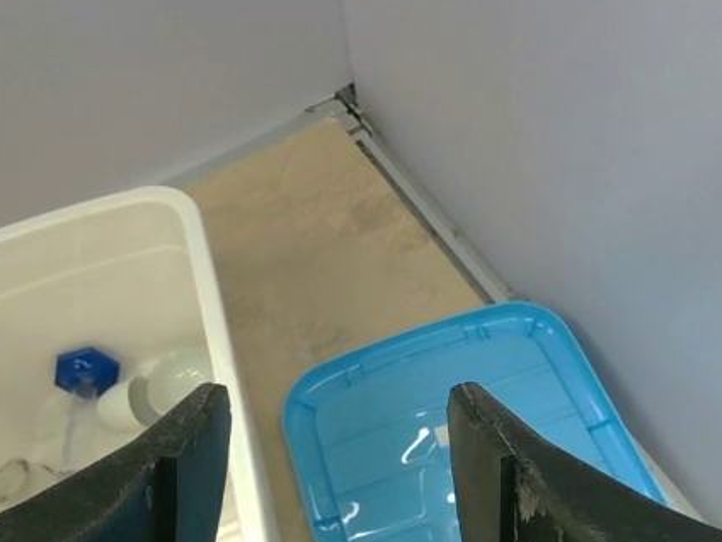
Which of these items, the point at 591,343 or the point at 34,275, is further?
the point at 591,343

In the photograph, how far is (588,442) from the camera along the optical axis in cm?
52.6

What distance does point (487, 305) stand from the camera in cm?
60.9

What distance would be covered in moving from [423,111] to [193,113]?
24.2 cm

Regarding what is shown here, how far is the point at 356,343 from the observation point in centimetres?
62.8

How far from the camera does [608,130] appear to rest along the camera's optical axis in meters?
0.444

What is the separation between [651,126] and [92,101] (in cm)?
51.1

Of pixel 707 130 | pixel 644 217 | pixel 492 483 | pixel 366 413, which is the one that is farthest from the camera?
pixel 366 413

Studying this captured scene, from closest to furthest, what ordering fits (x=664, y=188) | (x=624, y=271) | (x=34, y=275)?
(x=664, y=188)
(x=624, y=271)
(x=34, y=275)

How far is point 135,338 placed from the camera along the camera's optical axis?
614mm

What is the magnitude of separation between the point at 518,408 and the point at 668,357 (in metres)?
0.121

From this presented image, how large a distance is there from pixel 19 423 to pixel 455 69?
0.450 m

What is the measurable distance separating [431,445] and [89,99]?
0.448 meters

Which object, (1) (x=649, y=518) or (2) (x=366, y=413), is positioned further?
(2) (x=366, y=413)

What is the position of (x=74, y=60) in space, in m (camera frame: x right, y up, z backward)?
(-0.257, 0.188, -0.663)

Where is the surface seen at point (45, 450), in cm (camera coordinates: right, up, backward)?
(-26.4, -15.0, -59.9)

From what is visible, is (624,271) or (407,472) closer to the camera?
(624,271)

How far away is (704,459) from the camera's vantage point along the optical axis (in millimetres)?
505

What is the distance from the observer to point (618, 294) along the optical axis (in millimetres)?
519

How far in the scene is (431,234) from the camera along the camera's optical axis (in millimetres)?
701

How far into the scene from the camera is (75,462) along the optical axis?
583 mm

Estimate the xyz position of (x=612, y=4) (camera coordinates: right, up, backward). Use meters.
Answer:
(0.130, 0.138, -0.392)

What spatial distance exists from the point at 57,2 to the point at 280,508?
455mm
